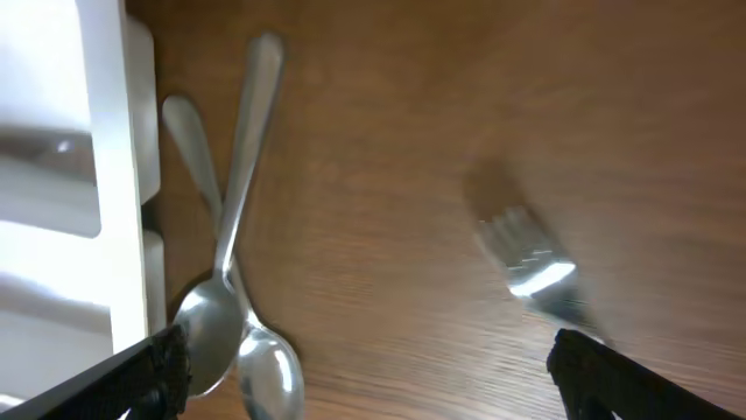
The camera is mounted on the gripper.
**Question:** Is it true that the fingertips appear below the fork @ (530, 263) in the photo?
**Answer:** yes

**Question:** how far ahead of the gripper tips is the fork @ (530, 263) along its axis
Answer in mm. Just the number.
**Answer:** 78

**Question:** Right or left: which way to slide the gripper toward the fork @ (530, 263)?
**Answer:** right

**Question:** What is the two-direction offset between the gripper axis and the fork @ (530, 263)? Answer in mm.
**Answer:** right: 75; down: 25

